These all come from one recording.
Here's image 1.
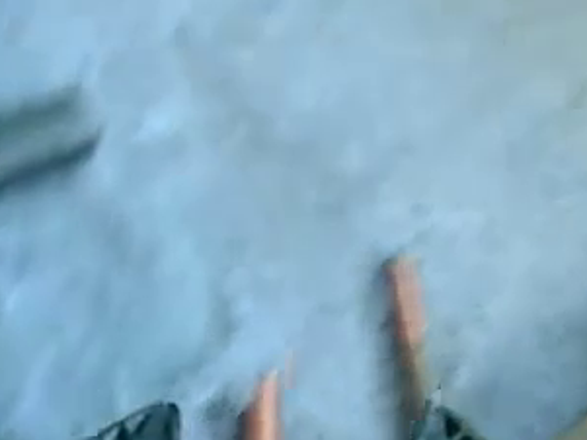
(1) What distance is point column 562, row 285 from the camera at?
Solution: That's 11.7 inches.
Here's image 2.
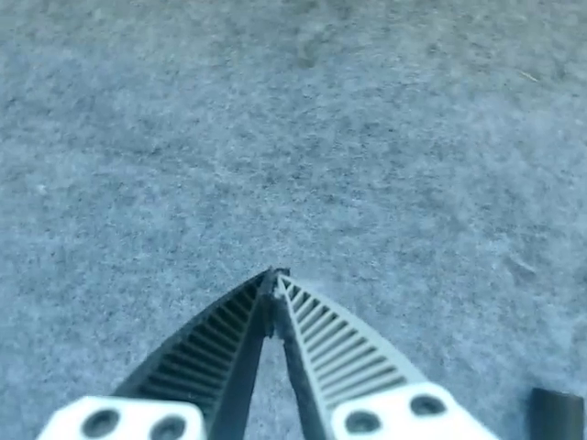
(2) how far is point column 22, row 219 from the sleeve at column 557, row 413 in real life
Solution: I'd say 10.0 inches.
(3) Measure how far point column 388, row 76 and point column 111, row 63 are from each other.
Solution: Roughly 6.0 inches in a straight line.
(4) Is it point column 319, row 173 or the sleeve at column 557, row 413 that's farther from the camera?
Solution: That's point column 319, row 173.
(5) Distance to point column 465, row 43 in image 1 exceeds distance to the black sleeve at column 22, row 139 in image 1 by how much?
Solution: It's 4.3 inches deeper.
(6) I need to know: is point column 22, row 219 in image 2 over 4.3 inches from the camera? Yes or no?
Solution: yes
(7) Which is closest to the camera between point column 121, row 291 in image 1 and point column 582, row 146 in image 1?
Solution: The nearer one is point column 121, row 291 in image 1.
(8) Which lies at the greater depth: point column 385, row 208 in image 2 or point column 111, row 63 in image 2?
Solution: Point column 111, row 63 in image 2 is more distant.
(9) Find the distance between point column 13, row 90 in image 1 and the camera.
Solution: 9.0 inches, roughly.
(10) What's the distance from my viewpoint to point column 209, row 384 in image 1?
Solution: It's roughly 8.8 inches from the lens.
